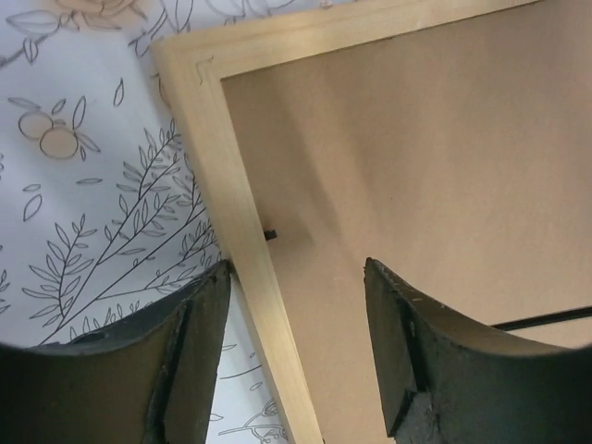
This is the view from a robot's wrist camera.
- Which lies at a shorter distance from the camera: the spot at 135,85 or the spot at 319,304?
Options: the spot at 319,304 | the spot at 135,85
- the spot at 135,85
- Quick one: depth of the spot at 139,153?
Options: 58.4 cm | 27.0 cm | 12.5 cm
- 12.5 cm
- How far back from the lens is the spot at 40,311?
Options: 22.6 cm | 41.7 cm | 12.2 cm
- 12.2 cm
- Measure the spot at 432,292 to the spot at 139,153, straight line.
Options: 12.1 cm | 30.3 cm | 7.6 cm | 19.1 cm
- 19.1 cm
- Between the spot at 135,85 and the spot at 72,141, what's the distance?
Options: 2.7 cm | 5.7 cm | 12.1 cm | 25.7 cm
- 2.7 cm
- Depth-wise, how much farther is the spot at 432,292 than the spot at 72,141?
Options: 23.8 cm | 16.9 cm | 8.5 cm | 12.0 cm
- 12.0 cm
